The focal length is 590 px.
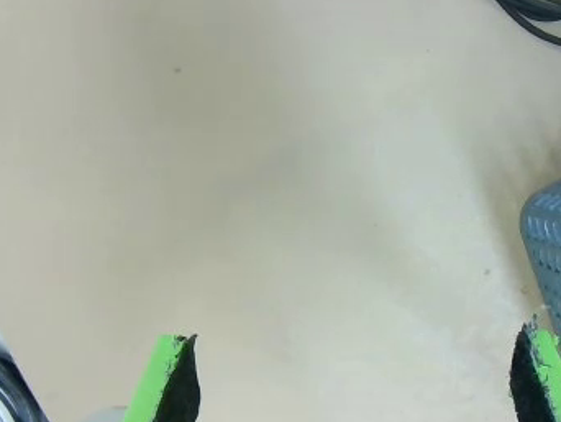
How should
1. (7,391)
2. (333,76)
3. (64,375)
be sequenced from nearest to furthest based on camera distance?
(333,76) < (64,375) < (7,391)

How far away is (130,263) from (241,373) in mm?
87

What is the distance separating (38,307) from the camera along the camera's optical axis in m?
0.327

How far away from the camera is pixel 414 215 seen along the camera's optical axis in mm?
318

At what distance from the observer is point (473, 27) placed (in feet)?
1.003

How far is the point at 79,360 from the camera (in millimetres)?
330

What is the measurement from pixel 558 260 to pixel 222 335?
0.605ft

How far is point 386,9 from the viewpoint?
1.003 feet

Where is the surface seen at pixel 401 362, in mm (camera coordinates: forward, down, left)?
(327, 87, -67)

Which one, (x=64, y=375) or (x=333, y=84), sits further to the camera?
(x=64, y=375)

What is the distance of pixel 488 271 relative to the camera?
320 mm

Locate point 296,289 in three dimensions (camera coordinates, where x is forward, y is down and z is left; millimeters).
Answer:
(323, 43, -8)

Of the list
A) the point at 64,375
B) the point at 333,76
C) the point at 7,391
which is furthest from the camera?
the point at 7,391

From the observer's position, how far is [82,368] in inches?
13.01

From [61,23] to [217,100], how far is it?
0.102 metres

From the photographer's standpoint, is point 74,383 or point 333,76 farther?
point 74,383

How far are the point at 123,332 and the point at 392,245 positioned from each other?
159 millimetres

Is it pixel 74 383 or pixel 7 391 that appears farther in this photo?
pixel 7 391

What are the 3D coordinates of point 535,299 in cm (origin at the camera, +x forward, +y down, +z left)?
(32.2, 5.3, -14.7)

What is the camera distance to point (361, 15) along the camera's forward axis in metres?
0.306

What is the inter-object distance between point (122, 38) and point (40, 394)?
8.46 inches

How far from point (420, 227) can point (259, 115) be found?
0.106 meters

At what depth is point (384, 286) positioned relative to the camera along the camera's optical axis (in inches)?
12.68
